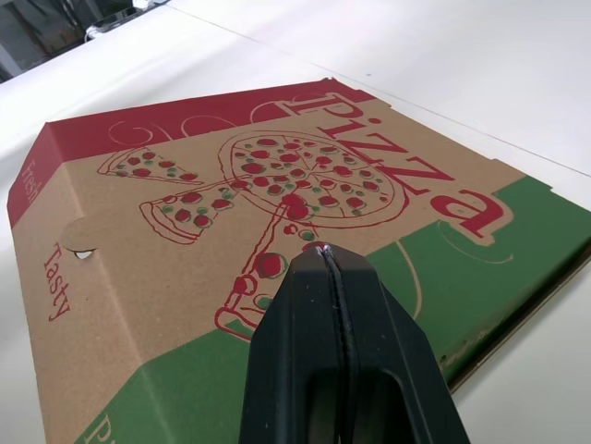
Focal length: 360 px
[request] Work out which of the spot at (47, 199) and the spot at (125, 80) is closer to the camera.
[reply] The spot at (47, 199).
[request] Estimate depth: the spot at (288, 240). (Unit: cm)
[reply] 13.1 centimetres.
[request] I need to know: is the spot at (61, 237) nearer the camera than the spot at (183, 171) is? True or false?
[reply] True.
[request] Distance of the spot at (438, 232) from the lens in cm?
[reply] 14.5 centimetres.
